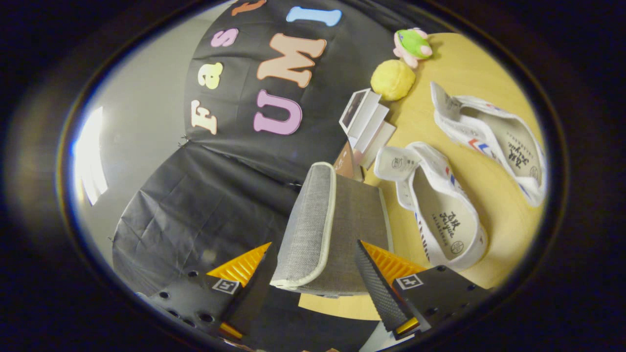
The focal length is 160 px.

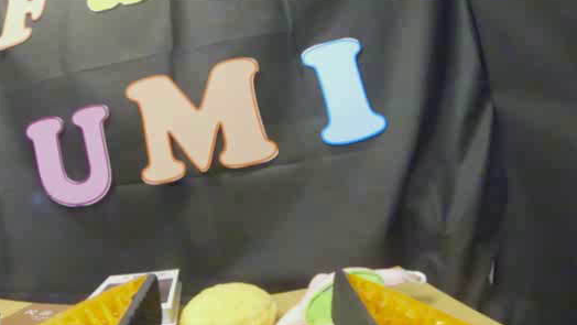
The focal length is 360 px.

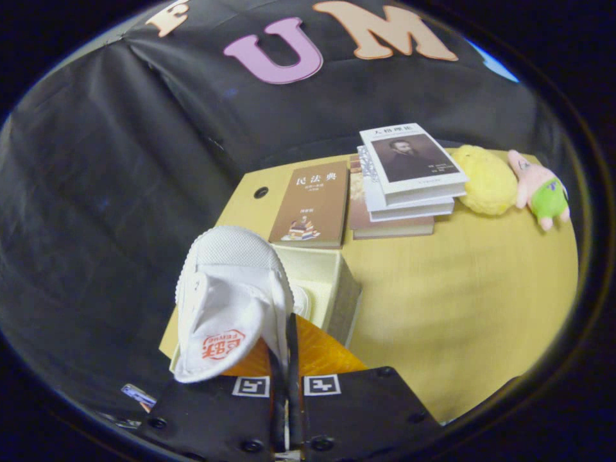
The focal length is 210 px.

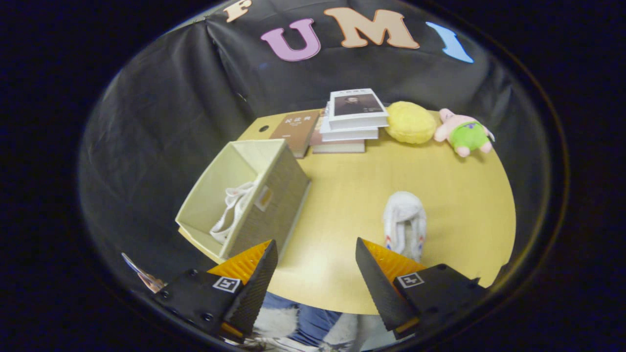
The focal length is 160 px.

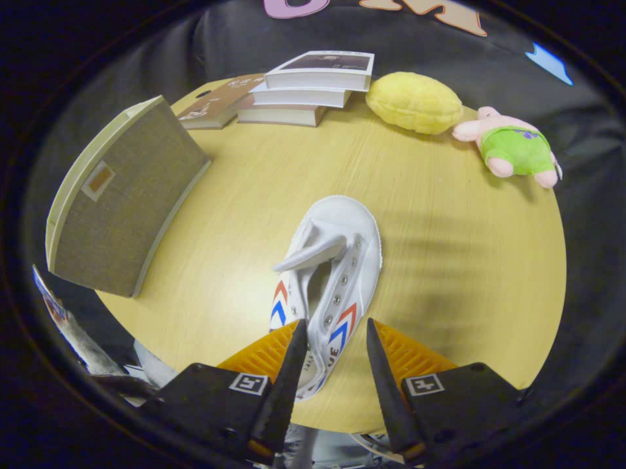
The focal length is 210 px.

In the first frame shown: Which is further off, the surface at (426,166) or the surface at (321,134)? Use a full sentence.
Of the surface at (426,166) and the surface at (321,134), the camera is farther from the surface at (321,134).
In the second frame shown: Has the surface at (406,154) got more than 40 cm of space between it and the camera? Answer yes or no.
yes
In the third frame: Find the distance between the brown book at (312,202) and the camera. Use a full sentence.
The camera sees the brown book at (312,202) at a depth of 49.7 cm.
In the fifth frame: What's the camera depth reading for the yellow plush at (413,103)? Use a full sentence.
The distance from the camera to the yellow plush at (413,103) is 23.4 cm.
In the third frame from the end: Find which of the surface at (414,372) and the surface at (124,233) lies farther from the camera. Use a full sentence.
When the surface at (414,372) and the surface at (124,233) are compared by camera distance, the farther is the surface at (124,233).
